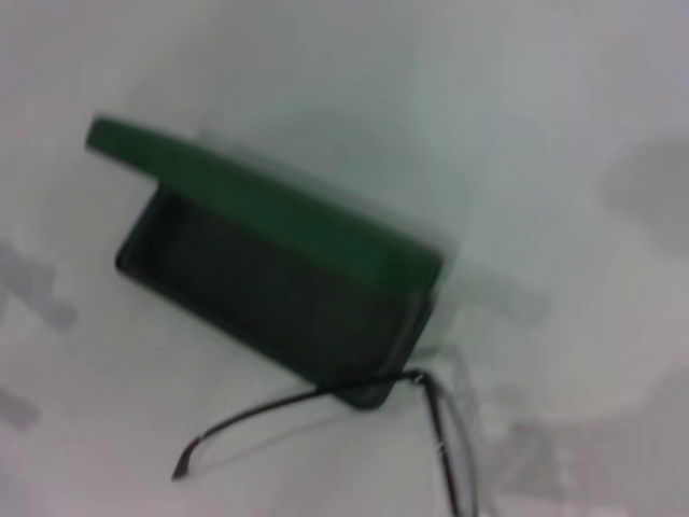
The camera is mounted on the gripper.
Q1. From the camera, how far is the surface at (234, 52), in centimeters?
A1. about 39 cm

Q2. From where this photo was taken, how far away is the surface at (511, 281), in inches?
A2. about 12 in

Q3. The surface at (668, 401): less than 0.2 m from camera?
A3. no

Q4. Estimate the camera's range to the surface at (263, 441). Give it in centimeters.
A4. about 32 cm

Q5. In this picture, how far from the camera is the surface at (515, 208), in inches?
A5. about 13 in

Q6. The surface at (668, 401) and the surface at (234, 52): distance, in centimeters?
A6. about 30 cm

